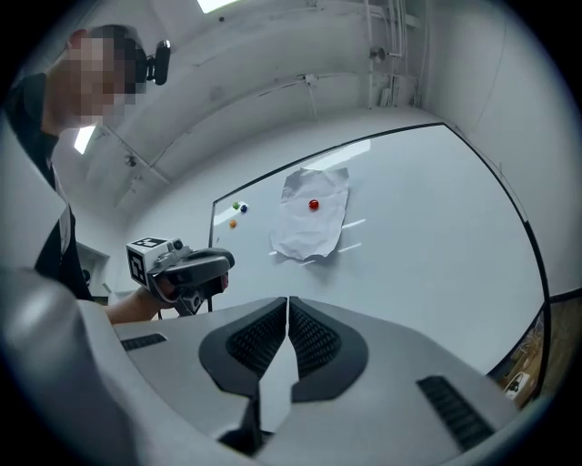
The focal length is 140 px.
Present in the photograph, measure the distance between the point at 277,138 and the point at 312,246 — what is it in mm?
1503

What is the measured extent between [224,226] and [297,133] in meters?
1.394

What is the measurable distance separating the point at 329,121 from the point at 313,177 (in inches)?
57.26

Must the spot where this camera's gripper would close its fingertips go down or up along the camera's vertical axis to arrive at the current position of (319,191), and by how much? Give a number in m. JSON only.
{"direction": "up", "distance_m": 0.170}

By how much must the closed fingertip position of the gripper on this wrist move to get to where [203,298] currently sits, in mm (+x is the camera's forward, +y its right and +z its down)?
(106, -152, 74)

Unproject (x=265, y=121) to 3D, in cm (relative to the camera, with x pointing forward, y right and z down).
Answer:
(140.1, -29.2, -129.3)

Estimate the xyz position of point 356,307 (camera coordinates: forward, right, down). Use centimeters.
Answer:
(27.0, 14.9, 17.8)

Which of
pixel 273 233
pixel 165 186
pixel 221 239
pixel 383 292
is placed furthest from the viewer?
pixel 165 186

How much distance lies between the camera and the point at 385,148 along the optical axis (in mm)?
405

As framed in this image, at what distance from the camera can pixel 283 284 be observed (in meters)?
0.347

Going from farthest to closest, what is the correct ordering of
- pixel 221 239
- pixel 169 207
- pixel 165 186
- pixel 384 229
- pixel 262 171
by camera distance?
pixel 165 186, pixel 169 207, pixel 262 171, pixel 221 239, pixel 384 229

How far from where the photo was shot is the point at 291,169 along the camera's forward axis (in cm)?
50.4

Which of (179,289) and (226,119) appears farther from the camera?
(226,119)

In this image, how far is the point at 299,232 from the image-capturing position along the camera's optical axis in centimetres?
38.9

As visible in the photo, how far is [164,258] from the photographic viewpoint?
0.176 m

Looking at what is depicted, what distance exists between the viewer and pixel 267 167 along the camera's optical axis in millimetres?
1222

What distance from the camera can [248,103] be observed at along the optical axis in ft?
3.810

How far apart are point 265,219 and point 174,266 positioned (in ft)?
1.012

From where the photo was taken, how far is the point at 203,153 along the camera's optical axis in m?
1.547

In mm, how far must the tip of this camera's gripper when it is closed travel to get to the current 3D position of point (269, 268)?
282

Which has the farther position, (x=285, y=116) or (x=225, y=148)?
(x=225, y=148)

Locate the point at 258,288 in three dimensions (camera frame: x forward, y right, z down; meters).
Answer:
(0.364, -0.089, 0.170)

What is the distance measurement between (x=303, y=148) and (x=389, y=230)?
3.943 feet

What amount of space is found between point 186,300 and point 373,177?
0.548 metres

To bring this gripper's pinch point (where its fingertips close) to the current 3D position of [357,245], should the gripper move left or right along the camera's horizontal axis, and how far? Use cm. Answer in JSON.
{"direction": "right", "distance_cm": 17.6}

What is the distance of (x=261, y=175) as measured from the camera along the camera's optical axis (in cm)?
119.7

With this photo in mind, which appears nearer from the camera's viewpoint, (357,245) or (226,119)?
(357,245)
